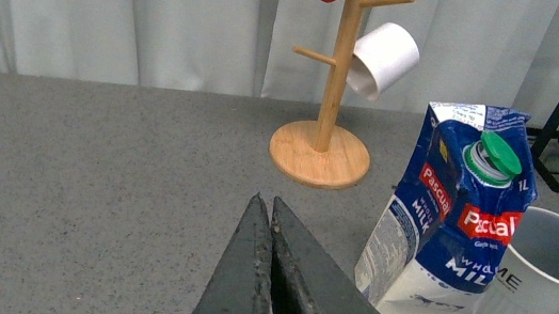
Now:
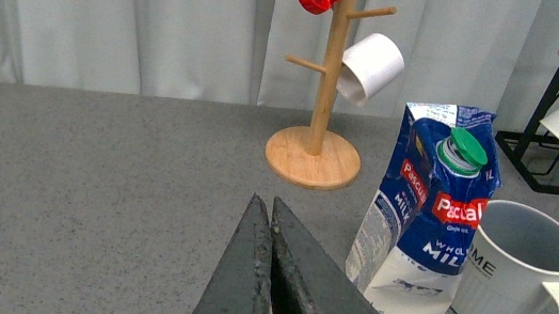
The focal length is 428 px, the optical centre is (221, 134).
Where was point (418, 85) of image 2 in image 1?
[432, 78]
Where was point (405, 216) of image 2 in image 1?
[425, 225]
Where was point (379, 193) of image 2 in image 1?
[394, 199]
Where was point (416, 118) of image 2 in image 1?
[441, 119]
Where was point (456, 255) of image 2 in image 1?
[483, 274]
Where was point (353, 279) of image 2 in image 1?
[364, 288]
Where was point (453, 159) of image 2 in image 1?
[483, 167]
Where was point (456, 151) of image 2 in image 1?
[486, 158]
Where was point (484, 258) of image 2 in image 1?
[509, 271]
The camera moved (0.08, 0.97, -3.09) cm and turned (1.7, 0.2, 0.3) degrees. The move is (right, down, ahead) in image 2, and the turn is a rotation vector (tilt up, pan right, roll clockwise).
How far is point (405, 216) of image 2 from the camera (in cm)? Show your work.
Same point in image 1: (425, 225)
Lens distortion: small
With the camera's turn undone = (425, 225) rotated by (-1.7, -0.2, -0.3) degrees = (425, 237)
Shift in y = 237 − 216 = 21 px
Pixels from centre = 237 − 134 = 103 px
Depth = (focal length × move down − pixels from centre × move ahead) ÷ shift = (428 × 0.97 − 103 × (-3.09)) ÷ 21 = (415.16 − (-318.27)) ÷ 21 = 733.43 ÷ 21 = 34.9 cm
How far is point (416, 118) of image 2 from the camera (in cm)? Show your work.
Same point in image 1: (441, 119)
Lens distortion: small
With the camera's turn undone = (441, 119) rotated by (-1.7, -0.2, -0.3) degrees = (439, 131)
Shift in x = 439 − 416 = 23 px
Pixels from centre = 439 − 221 = 218 px
Depth = (focal length × move right − pixels from centre × move ahead) ÷ shift = (428 × 0.08 − 218 × (-3.09)) ÷ 23 = (34.24 − (-673.62)) ÷ 23 = 707.86 ÷ 23 = 30.8 cm
